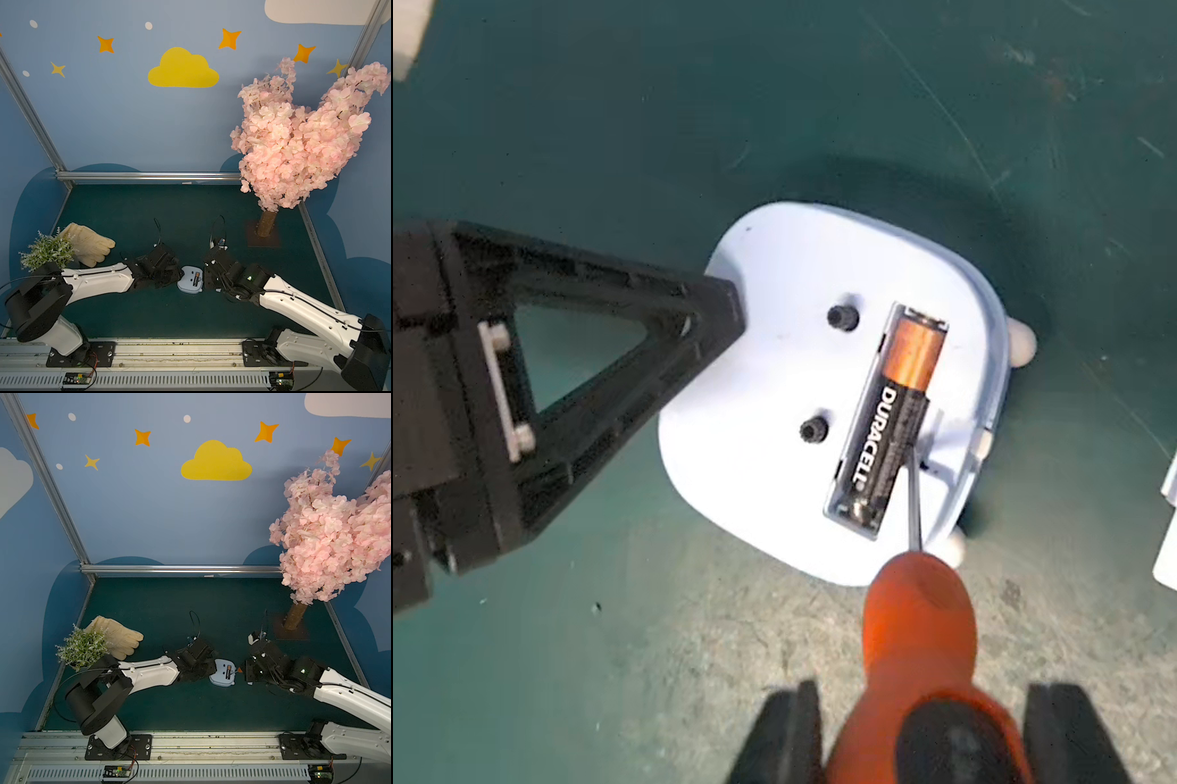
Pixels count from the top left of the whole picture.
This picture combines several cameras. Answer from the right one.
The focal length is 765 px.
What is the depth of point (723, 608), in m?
0.253
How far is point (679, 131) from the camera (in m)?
0.273
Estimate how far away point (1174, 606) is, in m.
0.214
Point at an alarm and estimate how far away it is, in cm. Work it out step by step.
Pixel: (787, 397)
Edge pixels: (771, 556), (903, 227)
Size in the image = sqrt((903 - 771)^2 + (556 - 227)^2) = 354 px
Real size ≈ 9.1 cm
Depth = focal length * real size / size in the image = 765 * 9.1 / 354 = 19.7 cm
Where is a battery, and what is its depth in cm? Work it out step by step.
Pixel: (887, 418)
Edge pixels: (854, 526), (926, 314)
Size in the image = sqrt((926 - 854)^2 + (526 - 314)^2) = 224 px
Real size ≈ 5.6 cm
Depth = focal length * real size / size in the image = 765 * 5.6 / 224 = 19.1 cm
